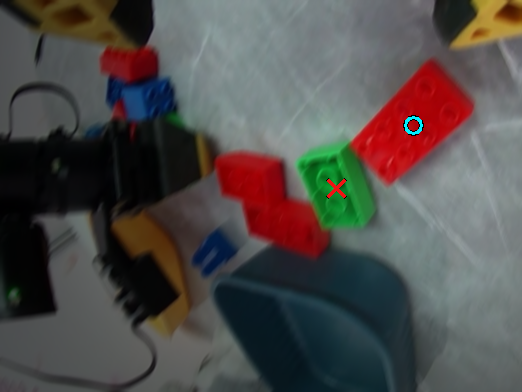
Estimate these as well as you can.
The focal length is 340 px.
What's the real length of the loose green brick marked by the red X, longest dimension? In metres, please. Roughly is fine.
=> 0.05m.
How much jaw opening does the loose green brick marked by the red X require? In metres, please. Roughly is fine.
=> 0.04m.
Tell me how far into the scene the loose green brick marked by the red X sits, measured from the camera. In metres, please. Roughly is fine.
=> 0.20m.
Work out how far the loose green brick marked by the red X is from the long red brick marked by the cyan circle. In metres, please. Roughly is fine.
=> 0.07m.
